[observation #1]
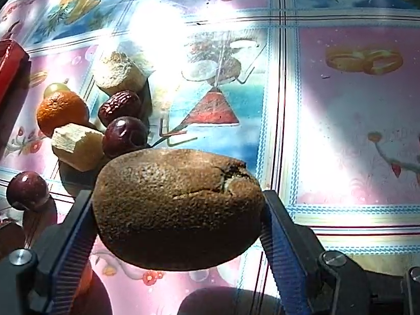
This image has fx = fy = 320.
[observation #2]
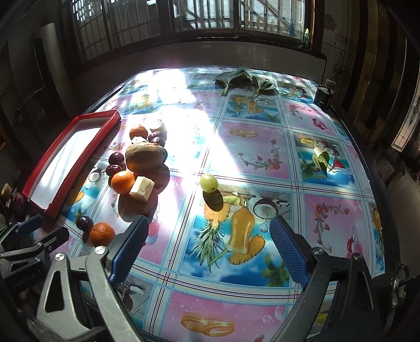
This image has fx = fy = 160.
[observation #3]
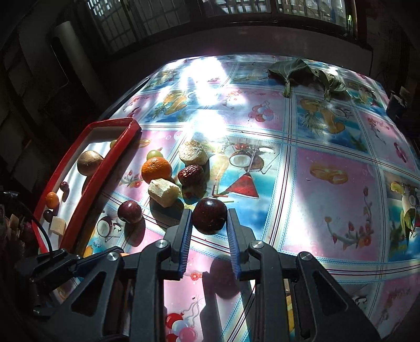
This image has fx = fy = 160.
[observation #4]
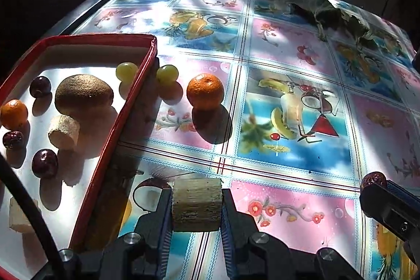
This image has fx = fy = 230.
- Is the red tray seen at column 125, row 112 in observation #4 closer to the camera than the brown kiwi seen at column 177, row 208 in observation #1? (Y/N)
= N
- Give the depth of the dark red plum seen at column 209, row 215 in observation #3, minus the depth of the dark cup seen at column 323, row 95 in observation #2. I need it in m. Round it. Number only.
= -0.23
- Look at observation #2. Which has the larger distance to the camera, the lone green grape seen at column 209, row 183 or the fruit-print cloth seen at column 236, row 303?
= lone green grape
